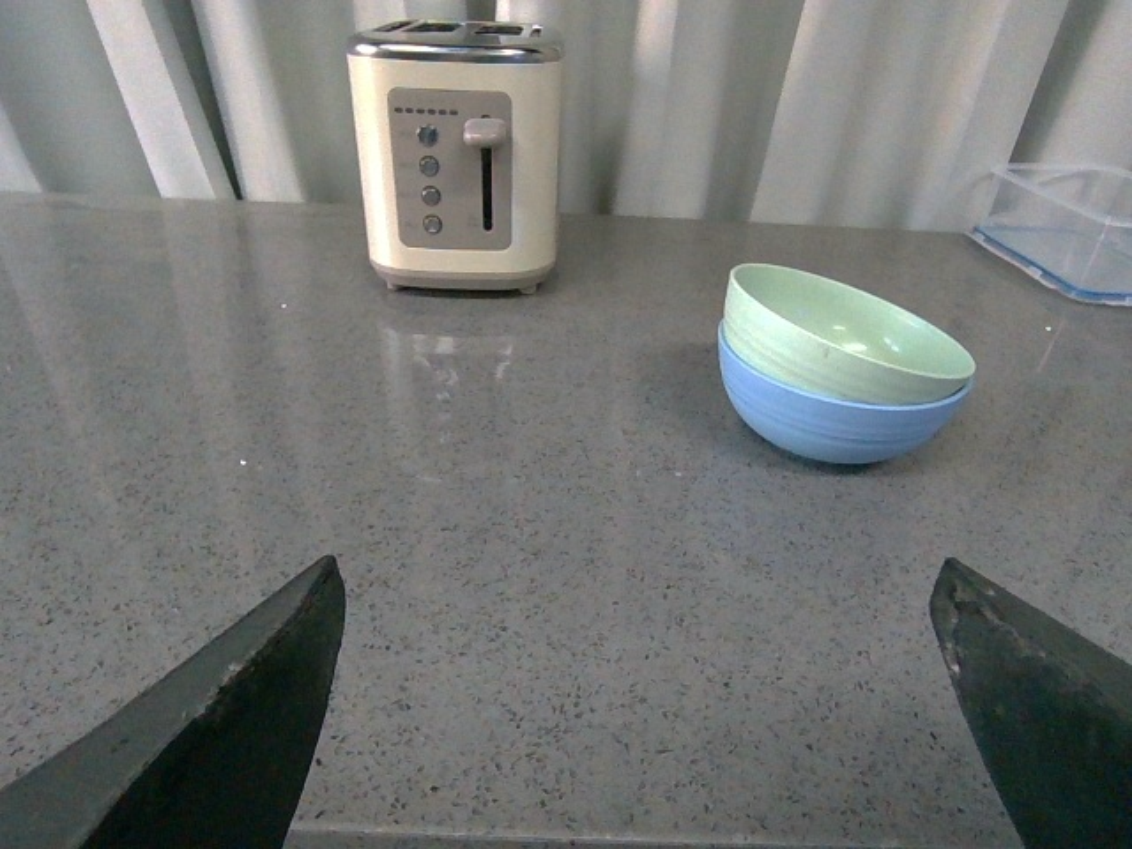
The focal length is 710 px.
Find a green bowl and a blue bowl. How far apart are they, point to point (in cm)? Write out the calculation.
Green bowl: at (819, 313), depth: about 43.9 cm
Blue bowl: at (810, 425), depth: about 35.2 cm
Offset in the image plane: about 7.9 cm
Depth offset = 43.9 - 35.2 = 8.7 cm
Total distance = sqrt(offset in the image plane^2 + depth offset^2) = sqrt(7.9^2 + 8.7^2) = 11.8 cm
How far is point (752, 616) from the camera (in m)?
0.29
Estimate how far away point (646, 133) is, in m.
0.74
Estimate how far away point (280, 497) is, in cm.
34.7
